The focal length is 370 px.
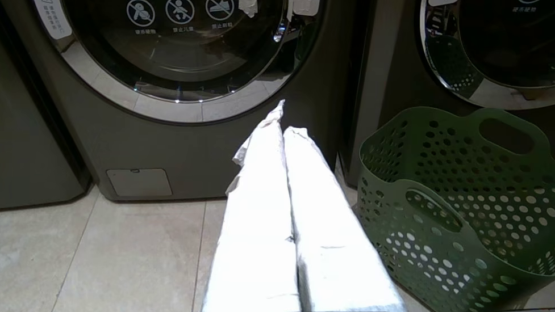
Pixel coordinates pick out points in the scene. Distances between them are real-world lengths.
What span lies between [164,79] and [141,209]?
1.458ft

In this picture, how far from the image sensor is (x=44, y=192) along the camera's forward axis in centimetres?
101.3

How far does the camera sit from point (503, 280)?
23.96 inches

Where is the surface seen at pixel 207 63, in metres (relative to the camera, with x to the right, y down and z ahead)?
(-0.152, -0.196, 0.781)

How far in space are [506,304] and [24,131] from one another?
1079 mm

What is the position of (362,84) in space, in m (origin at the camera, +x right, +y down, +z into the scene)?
(0.189, -0.164, 0.864)

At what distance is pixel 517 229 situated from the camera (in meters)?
0.836

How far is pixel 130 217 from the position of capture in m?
1.038

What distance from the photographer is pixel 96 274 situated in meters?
0.912

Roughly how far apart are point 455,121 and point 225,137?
52.1 centimetres

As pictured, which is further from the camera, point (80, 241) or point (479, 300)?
point (80, 241)

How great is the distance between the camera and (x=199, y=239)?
3.228 ft

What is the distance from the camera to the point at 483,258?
0.605 metres

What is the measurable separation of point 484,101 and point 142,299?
904 mm

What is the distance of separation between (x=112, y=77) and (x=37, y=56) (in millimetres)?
152

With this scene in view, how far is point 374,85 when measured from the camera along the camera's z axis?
0.852 metres

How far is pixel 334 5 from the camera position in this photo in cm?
72.4

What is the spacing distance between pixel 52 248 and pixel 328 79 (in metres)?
0.850

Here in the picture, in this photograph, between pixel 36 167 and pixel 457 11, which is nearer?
pixel 457 11

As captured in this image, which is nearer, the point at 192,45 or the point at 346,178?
the point at 192,45

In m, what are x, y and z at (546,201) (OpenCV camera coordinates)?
(0.524, 0.088, 0.768)
